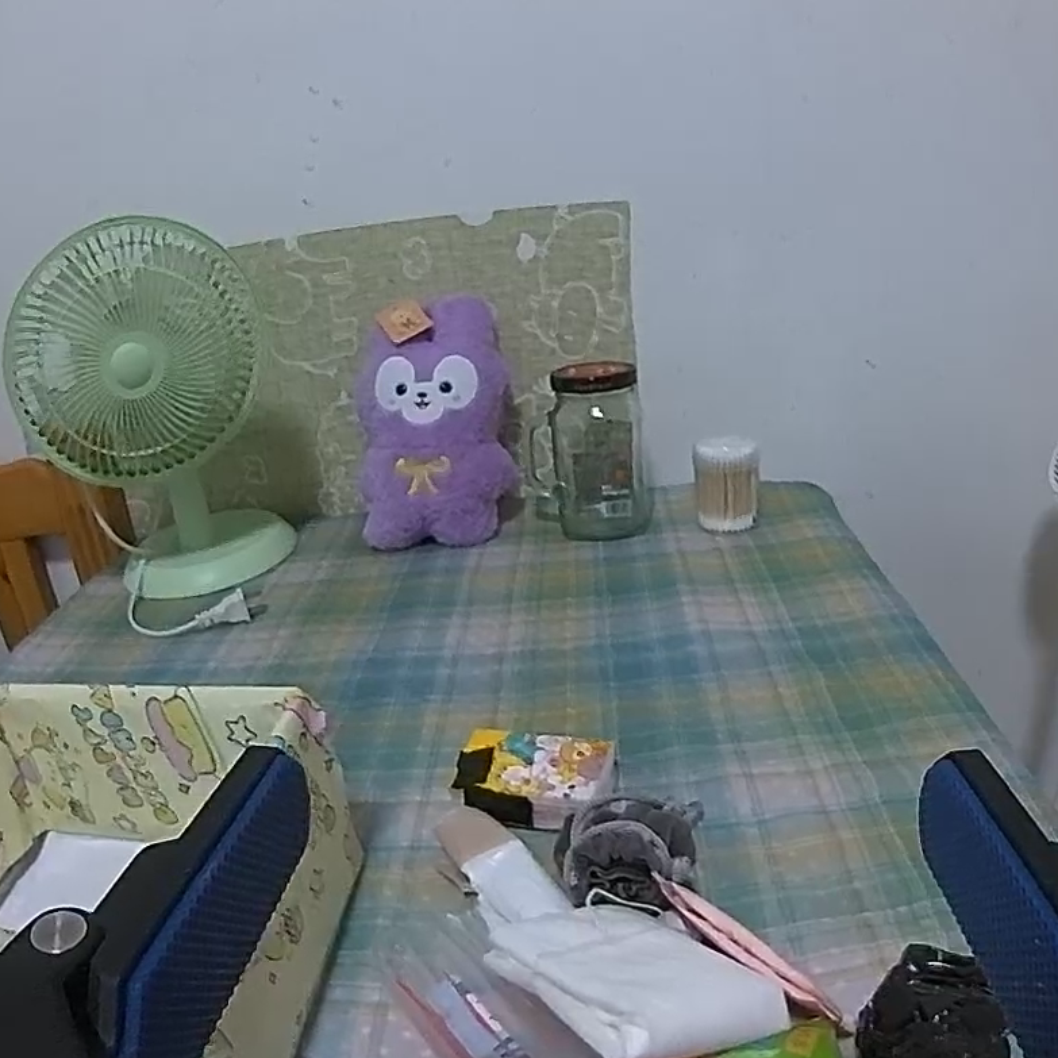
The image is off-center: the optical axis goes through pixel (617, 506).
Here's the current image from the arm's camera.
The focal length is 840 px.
position of the thin pink strip wrt camera, x right, y down, z forward, units cm? [4.9, 14.8, 26.8]
Please state where the plush toy is relative to the camera as three numbers (x, y, z) in cm, using axes x right, y down, z forward. [-15.6, -9.1, 70.8]
position of the grey furry pouch wrt camera, x right, y down, z forward, units cm? [0.3, 12.6, 31.7]
